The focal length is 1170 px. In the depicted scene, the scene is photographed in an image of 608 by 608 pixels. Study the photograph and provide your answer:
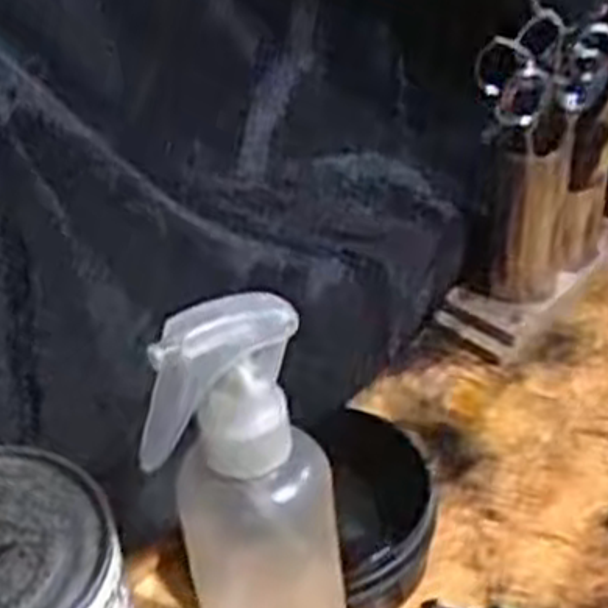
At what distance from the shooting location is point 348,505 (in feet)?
1.578

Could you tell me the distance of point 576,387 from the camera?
0.576 meters

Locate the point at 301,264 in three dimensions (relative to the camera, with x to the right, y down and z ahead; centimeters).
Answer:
(-0.1, -1.7, 51.2)

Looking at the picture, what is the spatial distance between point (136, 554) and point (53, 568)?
15.8 centimetres

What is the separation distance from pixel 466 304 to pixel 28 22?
303mm

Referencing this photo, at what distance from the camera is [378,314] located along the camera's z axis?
0.549 m

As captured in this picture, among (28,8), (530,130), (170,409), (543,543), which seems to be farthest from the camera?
(530,130)

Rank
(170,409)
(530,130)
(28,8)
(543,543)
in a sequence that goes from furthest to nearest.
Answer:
(530,130) > (543,543) > (28,8) > (170,409)

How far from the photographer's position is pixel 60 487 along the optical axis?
0.358 meters

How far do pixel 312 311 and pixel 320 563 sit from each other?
0.479 feet

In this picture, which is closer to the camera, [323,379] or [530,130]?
[323,379]

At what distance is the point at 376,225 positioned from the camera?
55.4 centimetres

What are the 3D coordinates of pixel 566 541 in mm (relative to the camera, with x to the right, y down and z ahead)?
(114, 103, 500)

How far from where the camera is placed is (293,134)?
0.504 m

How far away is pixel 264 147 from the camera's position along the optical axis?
48.7cm

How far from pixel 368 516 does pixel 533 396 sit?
0.429 ft

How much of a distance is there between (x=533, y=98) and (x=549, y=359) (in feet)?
0.429

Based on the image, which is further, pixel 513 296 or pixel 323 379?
pixel 513 296

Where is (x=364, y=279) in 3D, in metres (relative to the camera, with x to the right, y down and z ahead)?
(0.028, -0.011, 0.544)

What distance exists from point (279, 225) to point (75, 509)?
187 mm

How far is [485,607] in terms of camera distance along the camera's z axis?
1.559 feet

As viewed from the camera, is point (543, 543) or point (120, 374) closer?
point (120, 374)

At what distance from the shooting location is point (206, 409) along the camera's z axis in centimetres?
35.1
